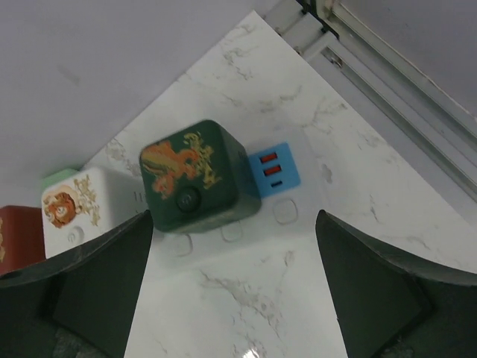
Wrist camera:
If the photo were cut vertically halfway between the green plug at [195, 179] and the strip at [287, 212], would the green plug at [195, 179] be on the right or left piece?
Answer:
left
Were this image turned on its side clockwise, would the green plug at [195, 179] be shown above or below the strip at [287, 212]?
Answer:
above
